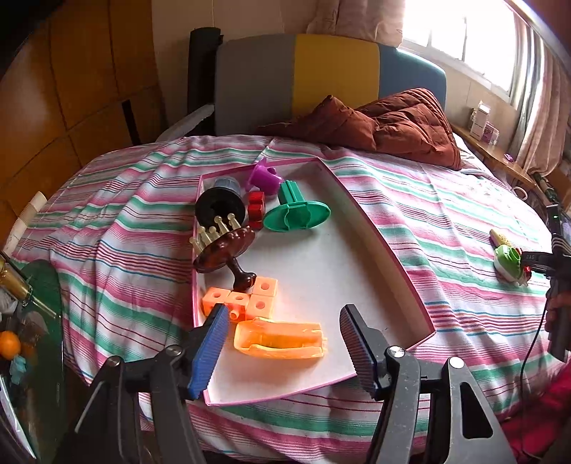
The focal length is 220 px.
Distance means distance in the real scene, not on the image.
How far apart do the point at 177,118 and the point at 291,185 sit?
136.1 centimetres

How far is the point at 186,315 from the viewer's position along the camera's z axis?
18.6 centimetres

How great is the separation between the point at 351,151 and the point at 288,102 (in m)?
0.610

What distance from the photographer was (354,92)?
2.421ft

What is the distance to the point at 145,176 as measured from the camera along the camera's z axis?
377 mm

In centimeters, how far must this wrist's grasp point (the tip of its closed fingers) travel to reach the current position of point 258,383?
7.7

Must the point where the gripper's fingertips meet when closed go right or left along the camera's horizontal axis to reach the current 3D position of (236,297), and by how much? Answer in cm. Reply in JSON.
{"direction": "left", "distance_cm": 4.1}

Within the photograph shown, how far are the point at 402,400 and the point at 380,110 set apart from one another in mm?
747

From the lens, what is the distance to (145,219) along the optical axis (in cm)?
29.1

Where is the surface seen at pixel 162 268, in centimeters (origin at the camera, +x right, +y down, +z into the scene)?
(-14.2, 2.2, 22.9)

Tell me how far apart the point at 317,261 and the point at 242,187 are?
17.0 centimetres

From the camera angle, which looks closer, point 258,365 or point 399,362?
point 399,362

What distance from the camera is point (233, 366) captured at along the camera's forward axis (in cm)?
15.9

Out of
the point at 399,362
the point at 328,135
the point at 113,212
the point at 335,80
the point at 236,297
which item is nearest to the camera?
the point at 399,362

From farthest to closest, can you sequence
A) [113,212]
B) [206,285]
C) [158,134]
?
[158,134] → [113,212] → [206,285]

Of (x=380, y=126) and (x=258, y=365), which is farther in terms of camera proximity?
(x=380, y=126)

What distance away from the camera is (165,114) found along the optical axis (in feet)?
3.554

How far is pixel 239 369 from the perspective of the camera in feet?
0.518

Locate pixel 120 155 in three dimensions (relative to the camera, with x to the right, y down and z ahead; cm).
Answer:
(-50.5, -29.1, 49.4)

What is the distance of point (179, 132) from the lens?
25.52 inches

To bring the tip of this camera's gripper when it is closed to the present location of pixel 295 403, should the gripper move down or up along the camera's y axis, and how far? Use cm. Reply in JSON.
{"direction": "down", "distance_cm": 8.6}

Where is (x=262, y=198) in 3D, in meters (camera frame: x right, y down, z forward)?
(-0.025, -0.059, 0.249)

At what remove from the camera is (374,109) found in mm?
562

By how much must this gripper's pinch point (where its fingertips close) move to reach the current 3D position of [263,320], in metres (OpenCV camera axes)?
(-0.015, 0.020, 0.031)

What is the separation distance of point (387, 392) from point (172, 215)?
12.78 inches

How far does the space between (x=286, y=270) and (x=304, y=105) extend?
889 millimetres

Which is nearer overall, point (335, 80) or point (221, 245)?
point (221, 245)
